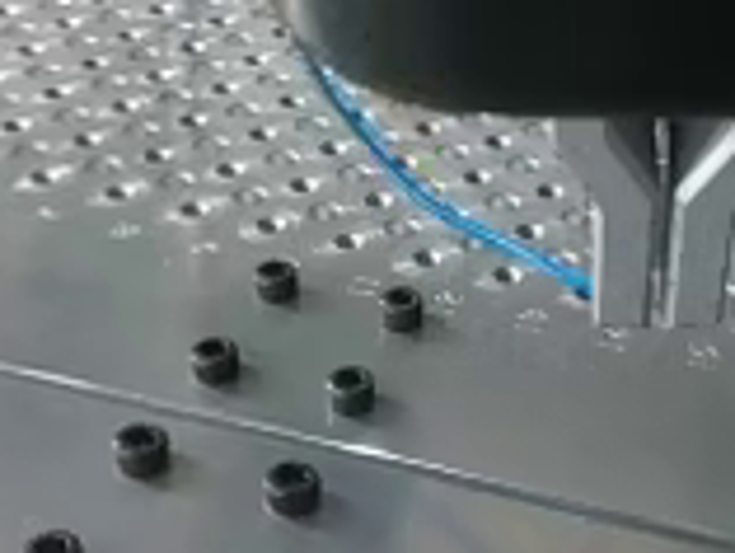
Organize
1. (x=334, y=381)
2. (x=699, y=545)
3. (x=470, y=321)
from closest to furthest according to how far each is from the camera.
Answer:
(x=699, y=545)
(x=334, y=381)
(x=470, y=321)

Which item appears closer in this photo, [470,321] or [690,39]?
[690,39]

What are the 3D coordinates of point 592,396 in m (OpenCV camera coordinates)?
(0.047, 0.025, 0.296)

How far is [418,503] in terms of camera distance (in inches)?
10.65

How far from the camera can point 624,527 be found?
26.5cm

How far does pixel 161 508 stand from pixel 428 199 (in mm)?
118

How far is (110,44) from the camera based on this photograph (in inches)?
16.85

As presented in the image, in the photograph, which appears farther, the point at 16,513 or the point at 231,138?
the point at 231,138

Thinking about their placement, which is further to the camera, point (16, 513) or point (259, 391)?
point (259, 391)

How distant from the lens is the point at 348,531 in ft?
0.869

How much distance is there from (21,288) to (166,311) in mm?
33

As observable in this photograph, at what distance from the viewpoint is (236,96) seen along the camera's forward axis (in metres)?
0.403

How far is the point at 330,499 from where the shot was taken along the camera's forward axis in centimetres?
27.2

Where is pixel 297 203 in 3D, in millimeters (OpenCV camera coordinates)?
(-17, -18, 357)

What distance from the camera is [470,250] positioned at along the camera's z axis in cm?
34.1

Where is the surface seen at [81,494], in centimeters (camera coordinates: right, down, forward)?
(-5.2, 4.0, 27.3)

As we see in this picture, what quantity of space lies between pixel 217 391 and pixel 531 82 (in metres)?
0.216

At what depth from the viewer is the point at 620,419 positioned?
0.949 feet

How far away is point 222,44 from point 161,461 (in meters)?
0.183

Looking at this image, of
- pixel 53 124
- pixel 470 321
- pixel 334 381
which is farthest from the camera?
pixel 53 124

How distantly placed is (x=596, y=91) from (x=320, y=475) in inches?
7.57

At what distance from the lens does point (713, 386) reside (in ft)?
0.976

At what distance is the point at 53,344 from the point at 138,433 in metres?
0.039
